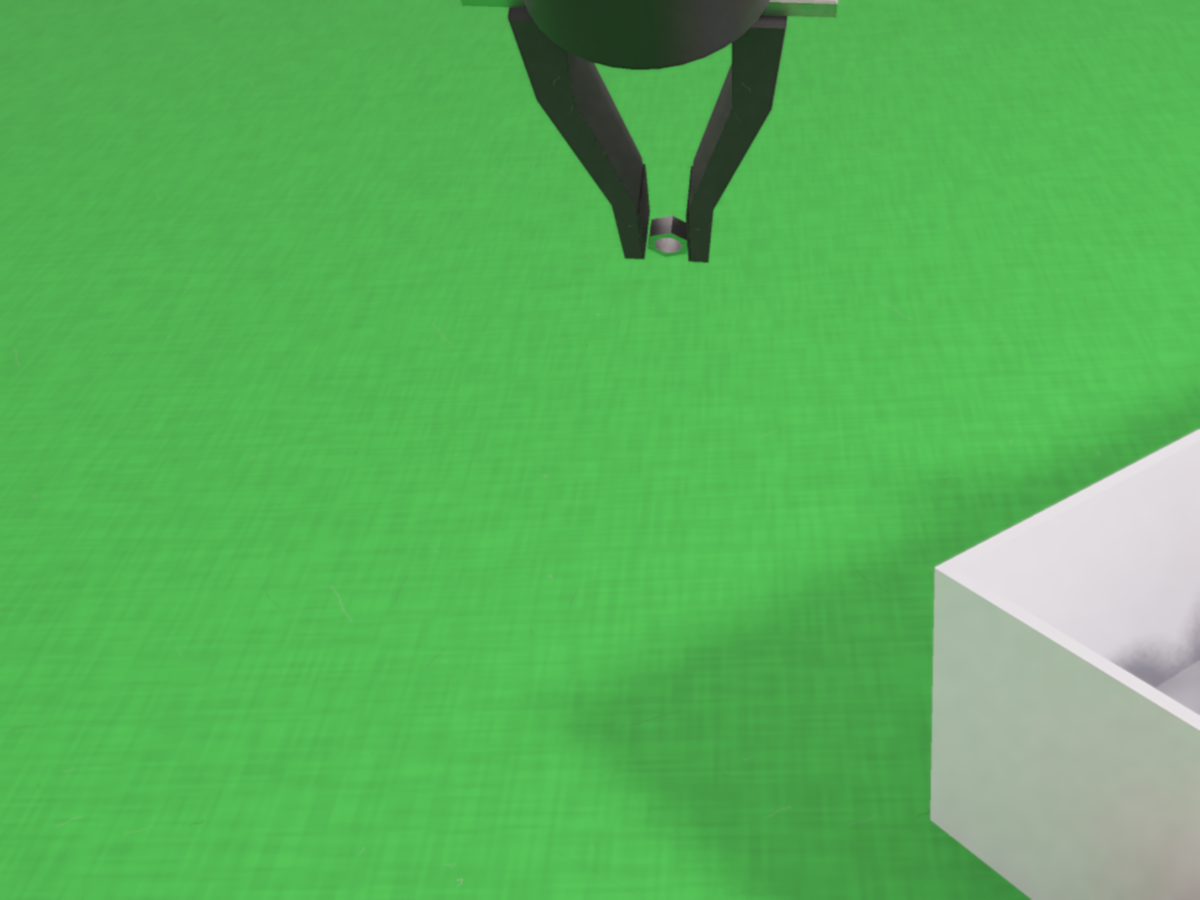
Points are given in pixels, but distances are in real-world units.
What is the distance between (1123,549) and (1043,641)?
10.9 cm

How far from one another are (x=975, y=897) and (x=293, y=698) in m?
0.314

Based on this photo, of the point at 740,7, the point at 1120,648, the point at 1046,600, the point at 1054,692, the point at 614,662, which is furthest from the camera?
the point at 614,662

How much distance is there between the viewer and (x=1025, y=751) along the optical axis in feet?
1.741

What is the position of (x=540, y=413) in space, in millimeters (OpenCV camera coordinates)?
(-35, -22, 908)

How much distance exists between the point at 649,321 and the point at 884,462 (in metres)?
0.231

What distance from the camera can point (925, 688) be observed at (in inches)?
26.15

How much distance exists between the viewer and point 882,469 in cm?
81.9

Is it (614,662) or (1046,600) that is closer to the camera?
(1046,600)

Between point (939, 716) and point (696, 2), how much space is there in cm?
31.3

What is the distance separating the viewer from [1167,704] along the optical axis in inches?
18.33

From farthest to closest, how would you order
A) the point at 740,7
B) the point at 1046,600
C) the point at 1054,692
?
the point at 1046,600, the point at 1054,692, the point at 740,7

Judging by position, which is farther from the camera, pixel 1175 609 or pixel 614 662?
pixel 614 662

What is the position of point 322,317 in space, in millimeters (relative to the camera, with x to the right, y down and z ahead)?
(-190, -91, 1054)

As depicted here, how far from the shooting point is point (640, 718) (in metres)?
0.665

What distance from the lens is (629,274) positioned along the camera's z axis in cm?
106.6

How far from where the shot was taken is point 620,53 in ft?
1.194

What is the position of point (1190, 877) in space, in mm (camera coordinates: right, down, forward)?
(185, 134, 482)

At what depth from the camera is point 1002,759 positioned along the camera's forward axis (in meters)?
0.544

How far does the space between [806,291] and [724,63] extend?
1.705ft

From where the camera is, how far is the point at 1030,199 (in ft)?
3.647

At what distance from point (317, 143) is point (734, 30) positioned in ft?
3.489

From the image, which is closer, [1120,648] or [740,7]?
[740,7]
